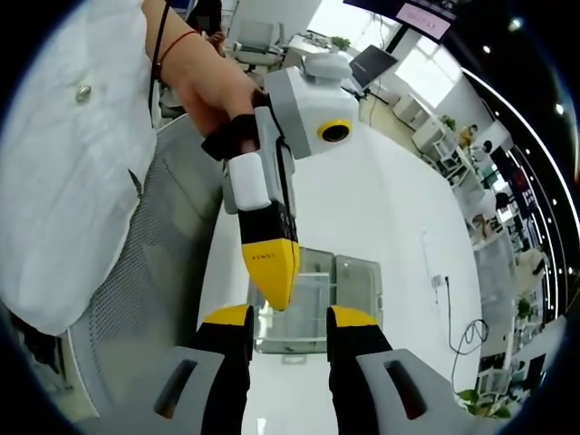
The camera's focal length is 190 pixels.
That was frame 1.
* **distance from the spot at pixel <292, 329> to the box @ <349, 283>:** 13 centimetres
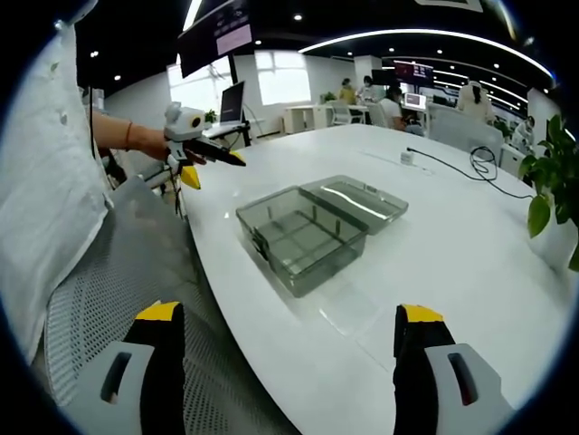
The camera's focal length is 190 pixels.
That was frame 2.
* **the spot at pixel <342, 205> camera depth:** 31 centimetres
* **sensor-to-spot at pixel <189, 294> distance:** 21 centimetres
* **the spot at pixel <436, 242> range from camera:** 24 centimetres
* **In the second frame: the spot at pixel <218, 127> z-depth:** 101 centimetres
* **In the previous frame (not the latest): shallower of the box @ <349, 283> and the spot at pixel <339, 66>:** The spot at pixel <339, 66>
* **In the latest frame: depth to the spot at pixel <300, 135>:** 96 centimetres
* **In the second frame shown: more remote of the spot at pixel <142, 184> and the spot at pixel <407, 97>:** The spot at pixel <407, 97>
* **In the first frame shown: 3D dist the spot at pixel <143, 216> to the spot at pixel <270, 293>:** 18 centimetres
